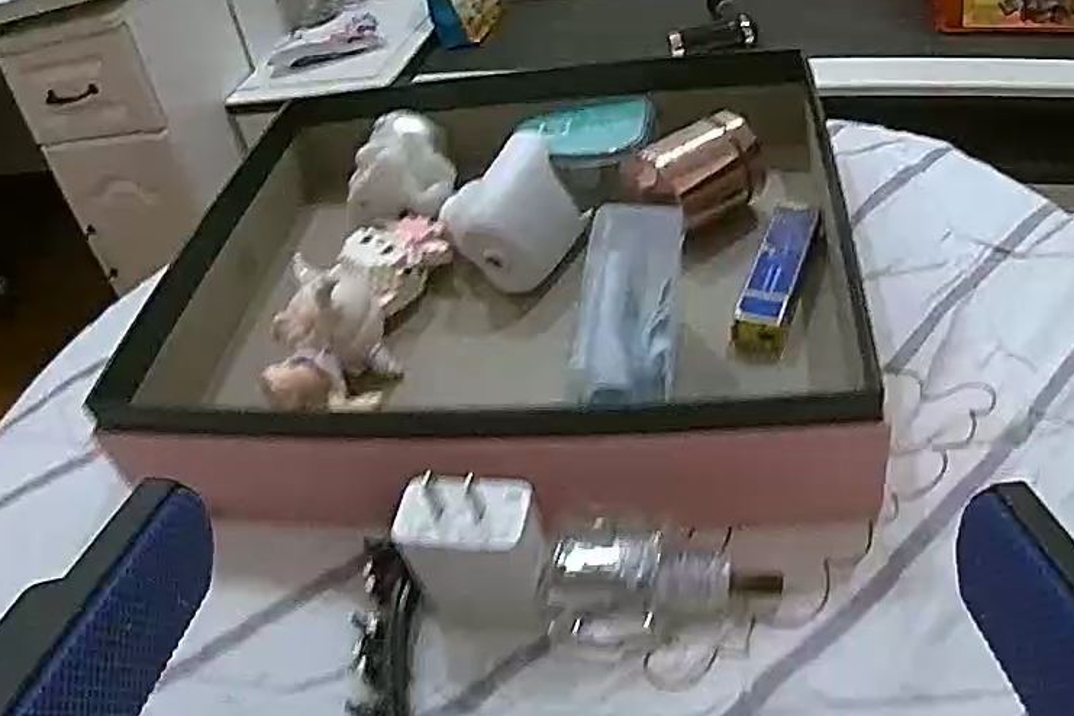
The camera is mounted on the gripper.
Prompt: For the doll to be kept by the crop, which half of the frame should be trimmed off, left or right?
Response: Right.

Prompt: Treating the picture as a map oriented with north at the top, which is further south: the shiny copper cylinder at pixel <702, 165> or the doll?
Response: The doll.

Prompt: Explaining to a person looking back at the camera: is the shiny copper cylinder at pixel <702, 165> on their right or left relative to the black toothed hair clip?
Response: Left.

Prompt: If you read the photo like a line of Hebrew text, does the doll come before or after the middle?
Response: After.

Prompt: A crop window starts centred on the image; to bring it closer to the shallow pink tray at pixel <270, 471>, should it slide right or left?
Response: Left.

